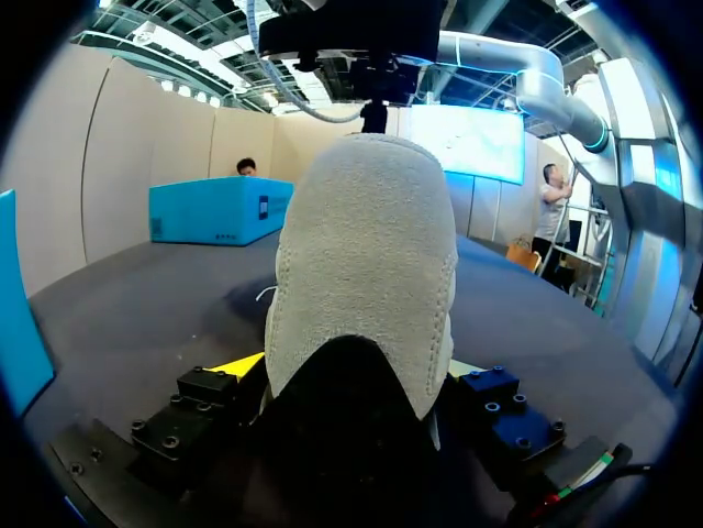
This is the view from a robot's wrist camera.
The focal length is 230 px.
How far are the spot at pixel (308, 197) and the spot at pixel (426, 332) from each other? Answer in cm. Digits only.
5.7
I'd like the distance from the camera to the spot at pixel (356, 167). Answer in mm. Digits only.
69
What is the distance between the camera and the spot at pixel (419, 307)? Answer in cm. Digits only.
6.7
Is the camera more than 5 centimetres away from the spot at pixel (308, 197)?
Yes
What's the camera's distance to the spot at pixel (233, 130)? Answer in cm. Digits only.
199.6
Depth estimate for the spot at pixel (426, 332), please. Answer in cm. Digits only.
6.8
